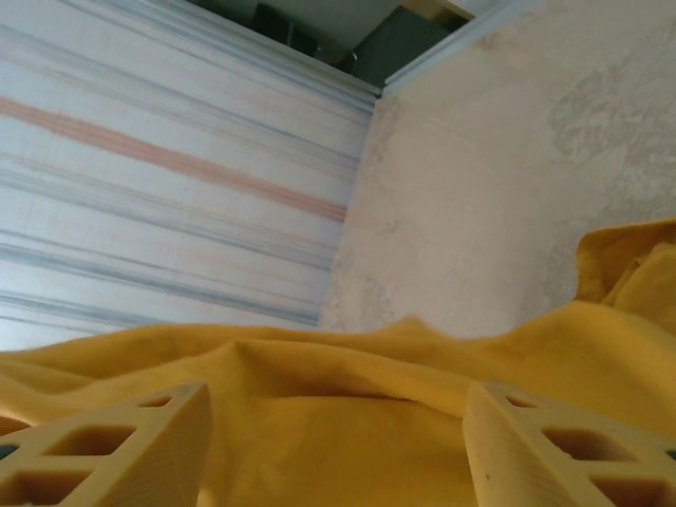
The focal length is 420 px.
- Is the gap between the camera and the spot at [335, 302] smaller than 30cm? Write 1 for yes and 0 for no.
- 0
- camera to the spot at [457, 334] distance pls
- Approximately 42.6cm
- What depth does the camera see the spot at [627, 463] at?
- Approximately 6.0cm
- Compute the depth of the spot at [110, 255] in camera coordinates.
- Approximately 72.5cm
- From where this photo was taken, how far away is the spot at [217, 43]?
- Approximately 75.3cm
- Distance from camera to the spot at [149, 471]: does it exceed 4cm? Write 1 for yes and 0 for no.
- 1
